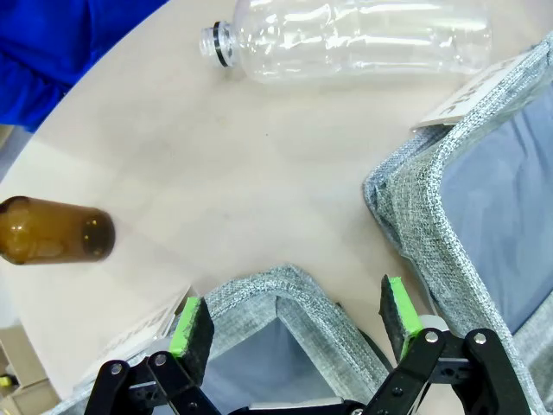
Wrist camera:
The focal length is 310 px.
Question: How far is the spot at pixel (x=243, y=260) from me, looking through this camera?
Answer: 10.0in

Question: Who is nearer to the camera, the spot at pixel (x=493, y=341) or the spot at pixel (x=279, y=216)?
Answer: The spot at pixel (x=493, y=341)

Question: Tell me how far into the scene the spot at pixel (x=244, y=115) sits, measured from the camera.
Answer: 10.4in

